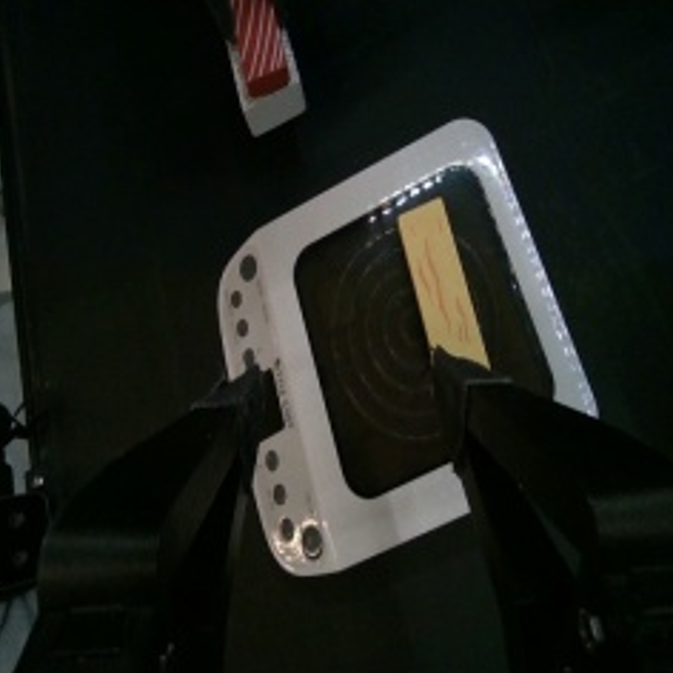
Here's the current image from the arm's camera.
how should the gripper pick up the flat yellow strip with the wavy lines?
pinch it gently by its long edges so it doesn't bend or slip.
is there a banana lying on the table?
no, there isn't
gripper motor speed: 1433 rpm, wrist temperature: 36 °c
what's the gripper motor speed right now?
the gripper motor speed is 1433 rpm.
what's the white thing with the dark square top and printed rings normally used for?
heating or cooking food
How far apart are the spot at 89,300 and the point at 280,300 in real space, point to point? Roughly is fine.
14 centimeters
